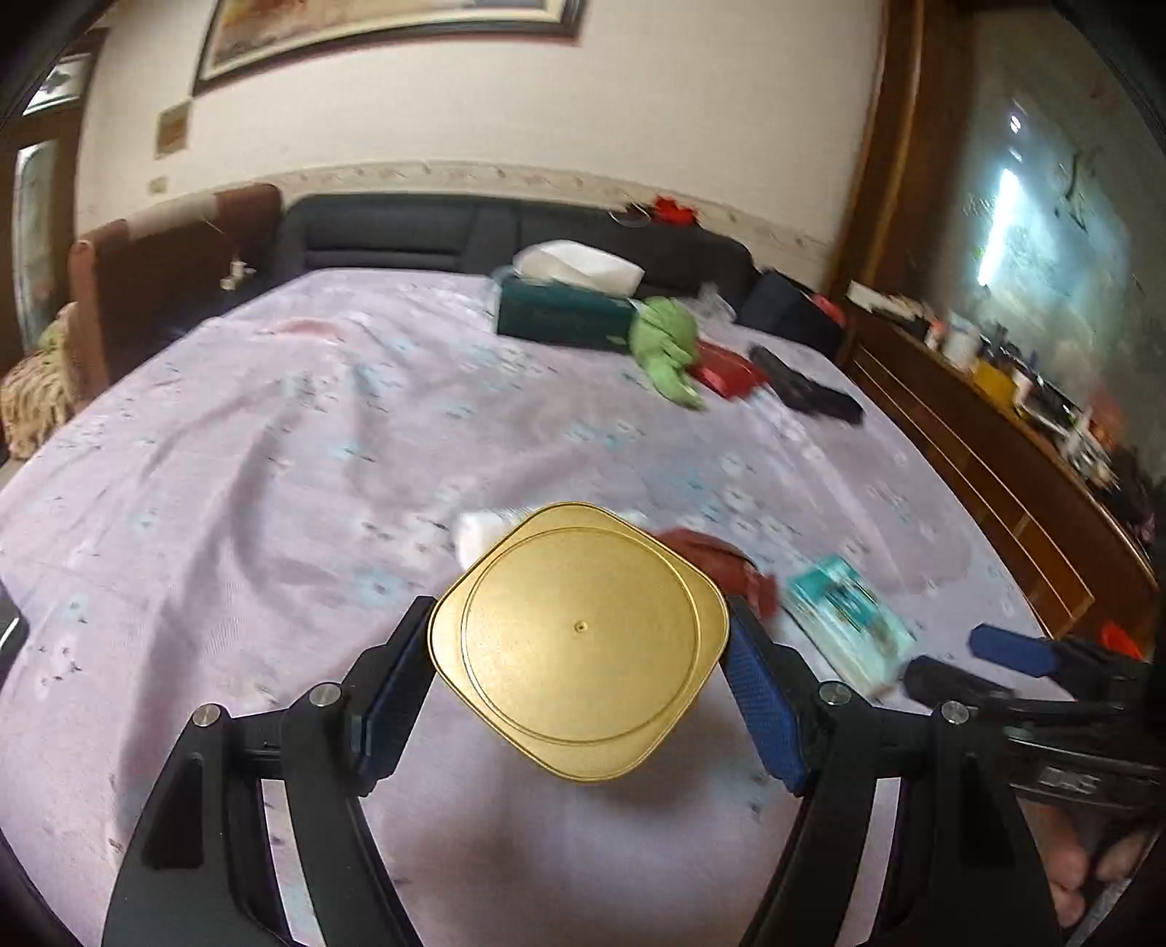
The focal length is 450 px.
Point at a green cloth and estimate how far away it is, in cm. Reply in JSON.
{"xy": [665, 333], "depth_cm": 41.8}
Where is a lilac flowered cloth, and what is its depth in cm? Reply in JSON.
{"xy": [245, 514], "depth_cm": 18.7}
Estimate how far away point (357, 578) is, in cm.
18.3
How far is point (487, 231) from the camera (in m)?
1.296
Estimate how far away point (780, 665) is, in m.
0.081
